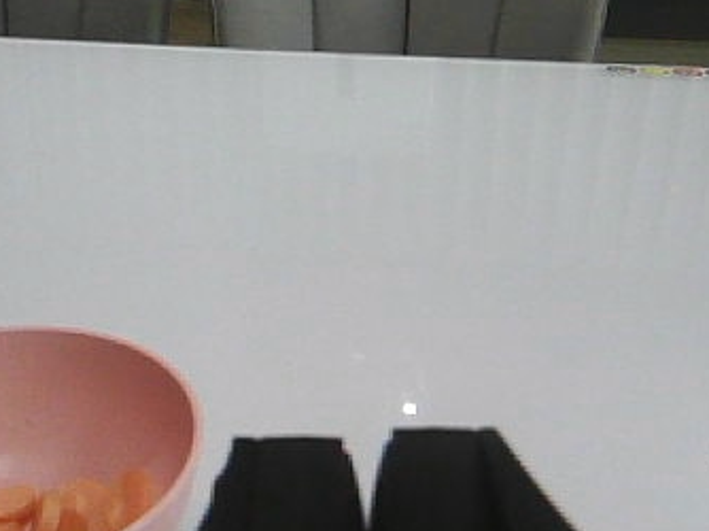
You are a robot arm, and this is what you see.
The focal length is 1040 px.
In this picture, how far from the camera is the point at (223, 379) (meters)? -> 0.463 m
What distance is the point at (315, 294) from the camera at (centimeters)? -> 53.2 cm
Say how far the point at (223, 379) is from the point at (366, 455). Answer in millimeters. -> 80 mm
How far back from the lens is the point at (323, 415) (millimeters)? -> 443 mm
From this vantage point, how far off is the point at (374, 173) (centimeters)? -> 67.3 cm
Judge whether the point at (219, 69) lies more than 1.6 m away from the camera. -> no
